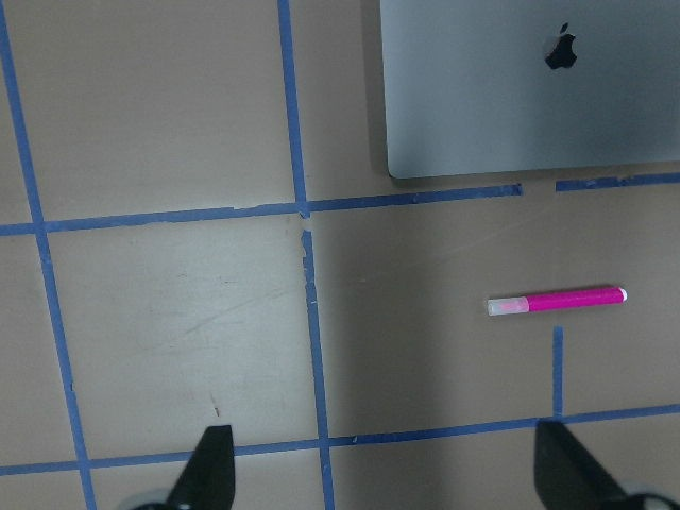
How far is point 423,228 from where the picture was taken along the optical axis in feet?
1.535

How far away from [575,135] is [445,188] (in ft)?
0.417

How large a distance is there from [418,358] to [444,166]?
190 millimetres

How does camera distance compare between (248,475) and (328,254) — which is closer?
(328,254)

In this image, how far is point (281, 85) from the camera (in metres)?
0.439

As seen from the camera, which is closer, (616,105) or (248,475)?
(616,105)

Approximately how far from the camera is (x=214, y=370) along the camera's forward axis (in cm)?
48.5

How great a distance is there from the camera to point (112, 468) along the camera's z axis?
0.500 meters

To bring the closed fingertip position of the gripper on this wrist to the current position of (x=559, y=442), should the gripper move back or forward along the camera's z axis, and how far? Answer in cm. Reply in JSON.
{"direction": "back", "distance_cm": 3.1}

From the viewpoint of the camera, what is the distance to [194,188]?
0.452 m

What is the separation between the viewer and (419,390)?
0.498 meters

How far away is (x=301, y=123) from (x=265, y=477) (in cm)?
35.8

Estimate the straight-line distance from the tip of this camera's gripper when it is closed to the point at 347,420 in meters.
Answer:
0.358

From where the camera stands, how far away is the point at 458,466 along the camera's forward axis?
0.516 m

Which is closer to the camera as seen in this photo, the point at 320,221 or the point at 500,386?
the point at 320,221

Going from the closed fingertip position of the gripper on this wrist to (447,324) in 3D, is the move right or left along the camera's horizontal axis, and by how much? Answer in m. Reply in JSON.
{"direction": "right", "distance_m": 0.090}

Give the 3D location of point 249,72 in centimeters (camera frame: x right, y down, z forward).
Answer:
(-8.5, -16.1, 43.6)

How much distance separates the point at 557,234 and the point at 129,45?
42.8cm

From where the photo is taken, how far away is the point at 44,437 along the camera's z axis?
1.610 feet

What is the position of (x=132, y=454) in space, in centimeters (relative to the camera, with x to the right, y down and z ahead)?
(-21.6, 20.3, 49.8)

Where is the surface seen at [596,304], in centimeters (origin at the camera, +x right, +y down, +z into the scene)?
(24.5, 4.9, 47.8)

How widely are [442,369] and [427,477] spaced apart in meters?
0.122

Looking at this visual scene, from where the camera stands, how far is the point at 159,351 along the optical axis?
0.479 metres

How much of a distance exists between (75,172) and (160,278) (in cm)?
12.2

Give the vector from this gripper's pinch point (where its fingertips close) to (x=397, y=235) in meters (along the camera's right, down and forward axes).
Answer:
(0.039, -0.076, 0.308)
